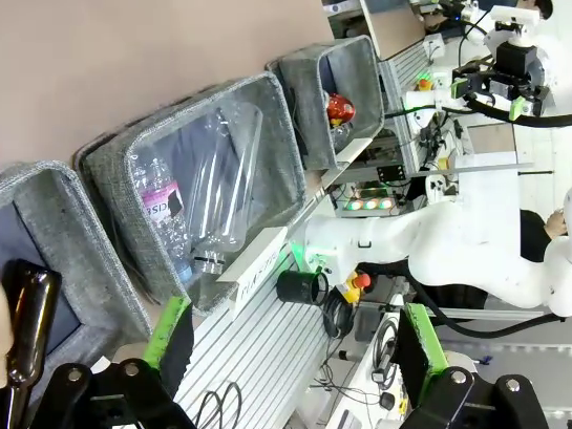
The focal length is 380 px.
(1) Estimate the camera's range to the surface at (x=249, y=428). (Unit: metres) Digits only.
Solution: 0.821
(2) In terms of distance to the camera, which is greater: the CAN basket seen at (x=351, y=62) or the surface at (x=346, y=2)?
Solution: surface at (x=346, y=2)
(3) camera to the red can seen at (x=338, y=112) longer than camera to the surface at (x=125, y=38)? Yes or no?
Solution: Yes
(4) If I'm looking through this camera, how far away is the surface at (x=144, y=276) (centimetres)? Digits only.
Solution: 41.5
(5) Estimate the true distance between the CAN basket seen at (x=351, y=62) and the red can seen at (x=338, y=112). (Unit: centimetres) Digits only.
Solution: 14.8
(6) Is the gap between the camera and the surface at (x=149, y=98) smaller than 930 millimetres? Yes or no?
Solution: Yes
